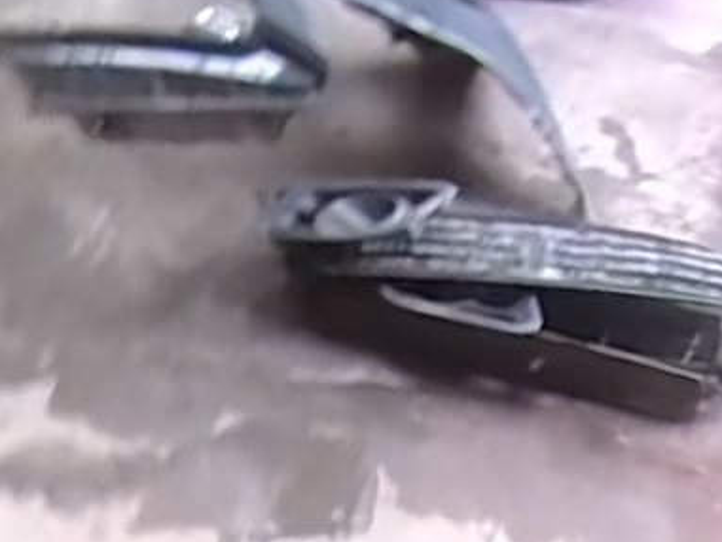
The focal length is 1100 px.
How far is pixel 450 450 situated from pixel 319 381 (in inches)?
9.05

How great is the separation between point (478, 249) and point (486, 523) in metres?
0.415

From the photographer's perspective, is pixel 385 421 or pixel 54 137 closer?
pixel 385 421

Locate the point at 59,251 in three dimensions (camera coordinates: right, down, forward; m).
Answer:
(-0.474, -0.031, 1.901)

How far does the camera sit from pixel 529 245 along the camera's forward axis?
5.572 ft

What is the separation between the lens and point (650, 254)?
1.720 m

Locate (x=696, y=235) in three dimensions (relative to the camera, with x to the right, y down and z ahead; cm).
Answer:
(57.3, -6.0, 182.0)

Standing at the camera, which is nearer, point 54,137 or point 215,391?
point 215,391

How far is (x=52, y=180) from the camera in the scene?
1.951 m

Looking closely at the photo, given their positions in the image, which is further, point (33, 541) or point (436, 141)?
point (436, 141)

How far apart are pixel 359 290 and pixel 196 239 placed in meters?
0.467

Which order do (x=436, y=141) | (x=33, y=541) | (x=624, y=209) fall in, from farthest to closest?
1. (x=436, y=141)
2. (x=624, y=209)
3. (x=33, y=541)

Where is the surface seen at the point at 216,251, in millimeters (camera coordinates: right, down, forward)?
(-247, -35, 2056)

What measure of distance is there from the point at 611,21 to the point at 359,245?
2.810 ft

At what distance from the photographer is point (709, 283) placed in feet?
5.573

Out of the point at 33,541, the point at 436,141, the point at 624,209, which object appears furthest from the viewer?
the point at 436,141

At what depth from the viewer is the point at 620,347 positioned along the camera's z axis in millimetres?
1622

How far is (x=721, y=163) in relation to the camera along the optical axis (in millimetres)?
1940

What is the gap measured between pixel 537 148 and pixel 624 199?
173mm

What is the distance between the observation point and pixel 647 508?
1.560 metres

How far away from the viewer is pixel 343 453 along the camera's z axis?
1.635m

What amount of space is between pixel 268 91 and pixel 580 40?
2.585 ft

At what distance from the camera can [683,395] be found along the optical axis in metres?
1.627
